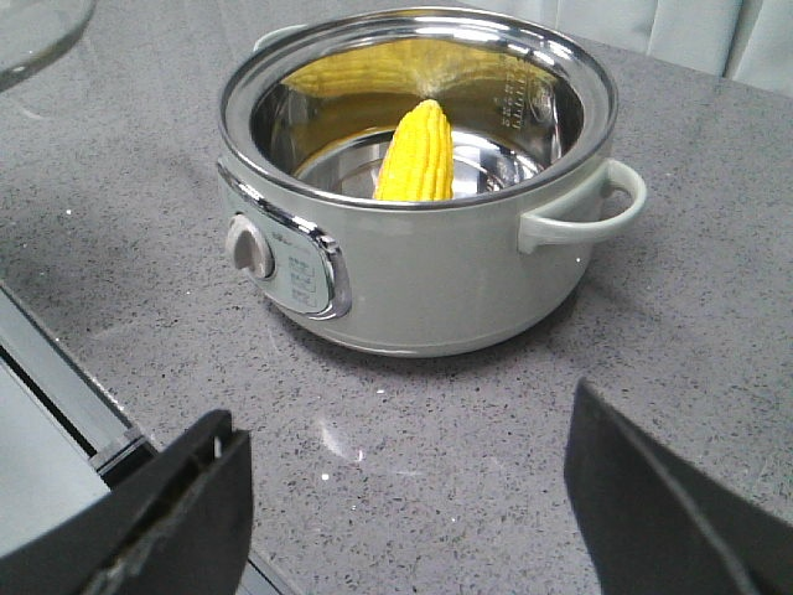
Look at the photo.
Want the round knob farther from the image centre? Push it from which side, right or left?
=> Right.
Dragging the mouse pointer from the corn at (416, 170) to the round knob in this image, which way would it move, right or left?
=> Left.
